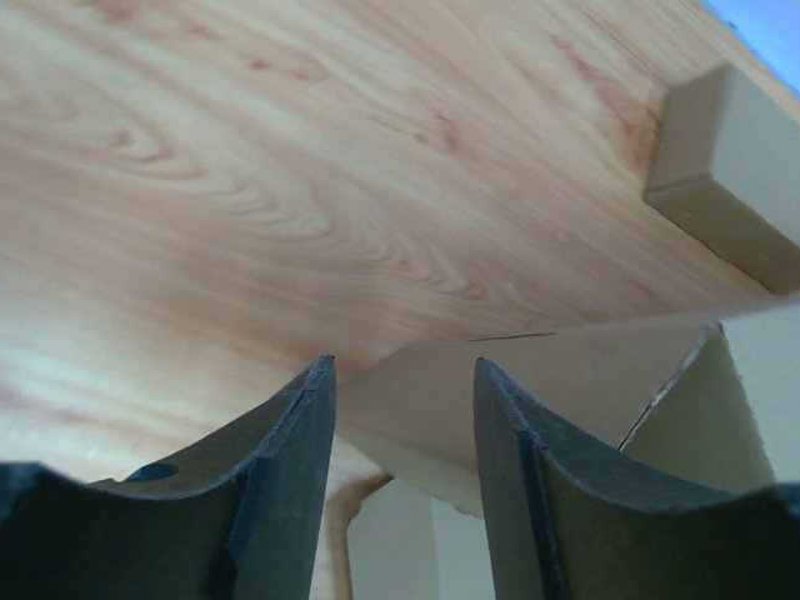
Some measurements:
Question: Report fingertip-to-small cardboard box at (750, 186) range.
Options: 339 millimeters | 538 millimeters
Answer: 339 millimeters

